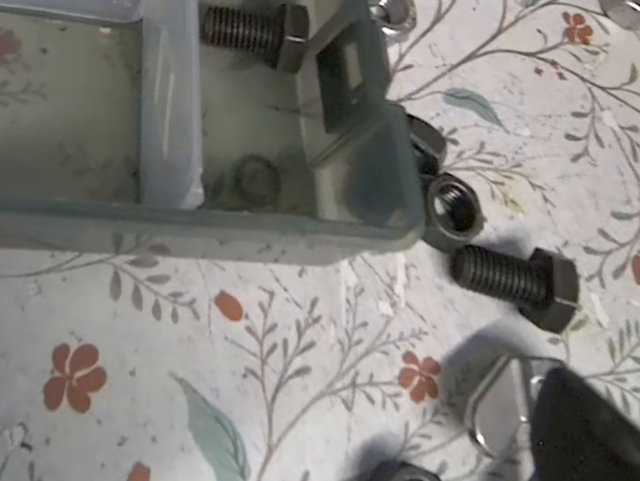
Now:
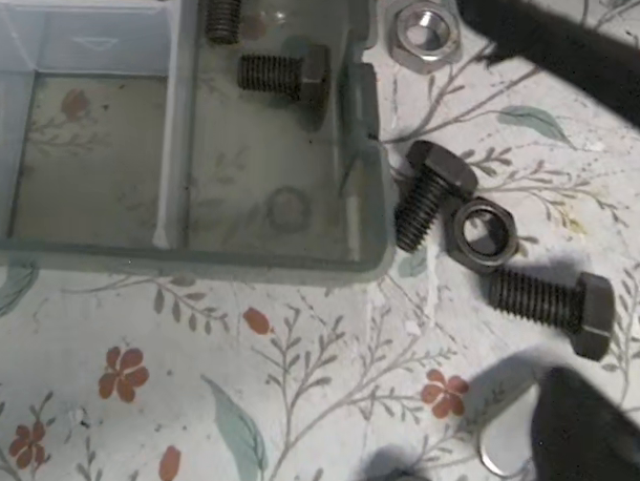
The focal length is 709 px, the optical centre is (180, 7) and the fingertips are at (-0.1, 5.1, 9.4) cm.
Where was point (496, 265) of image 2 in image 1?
[465, 240]
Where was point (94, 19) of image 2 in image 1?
out of view
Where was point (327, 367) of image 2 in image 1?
[306, 355]
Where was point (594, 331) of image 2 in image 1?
[566, 303]
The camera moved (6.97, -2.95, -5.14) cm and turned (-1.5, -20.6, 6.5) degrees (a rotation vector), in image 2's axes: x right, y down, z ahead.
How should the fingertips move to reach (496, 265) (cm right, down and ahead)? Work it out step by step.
Same point in image 1: (465, 240)
Lens distortion: small
Without the rotation = (465, 240) rotated by (1.5, 20.6, -6.5) degrees = (858, 219)
Shift in x = 858 - 496 = 362 px
Pixels from centre = 858 - 180 = 678 px
Depth = (focal length * move right - pixels from centre * move ahead) / shift = (709 * 6.97 - 678 * (-5.14)) / 362 = (4941.73 - (-3484.92)) / 362 = 8426.65 / 362 = 23.3 cm
Right of the camera ≈ 10.4 cm
Down from the camera ≈ 7.9 cm
From the fingertips = (right, down, depth) - fingertips = (10.4, 7.9, 23.3) - (-0.1, 5.1, 9.4) = (10.5, 2.8, 13.9) cm
Between the fingers? no
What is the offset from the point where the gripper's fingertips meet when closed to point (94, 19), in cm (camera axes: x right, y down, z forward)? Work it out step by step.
Same point in image 1: out of view, so can't triangulate
Depth ≈ 24.6 cm
Right of the camera = (x - centre x) * depth / focal length = (94 - 180) * 24.6 / 709 = -3.0 cm
Down from the camera = (y - centre y) * depth / focal length = (19 - 7) * 24.6 / 709 = 0.4 cm
From the fingertips = (right, down, depth) - fingertips = (-3.0, 0.4, 24.6) - (-0.1, 5.1, 9.4) = (-2.9, -4.7, 15.2) cm
Between the fingers? no
